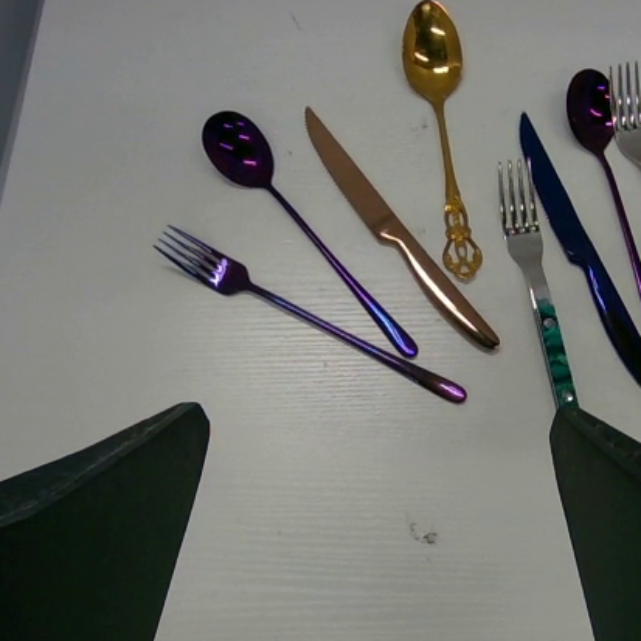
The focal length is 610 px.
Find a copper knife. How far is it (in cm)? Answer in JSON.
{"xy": [367, 200], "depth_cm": 40.2}
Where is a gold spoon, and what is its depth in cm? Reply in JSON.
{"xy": [432, 45], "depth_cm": 41.3}
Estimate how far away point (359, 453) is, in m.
0.357
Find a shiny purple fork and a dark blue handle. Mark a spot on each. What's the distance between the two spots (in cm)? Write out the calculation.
Shiny purple fork: pixel (222, 273), depth ≈ 38.2 cm
Dark blue handle: pixel (615, 317), depth ≈ 37.7 cm
Offset across the image ≈ 24.7 cm
Depth offset = 38.2 - 37.7 = 0.5 cm
Distance = √(offset across the image² + depth offset²) = √(24.7² + 0.5²) = 24.7 cm
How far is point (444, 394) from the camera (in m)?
0.364
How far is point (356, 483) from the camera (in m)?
0.352
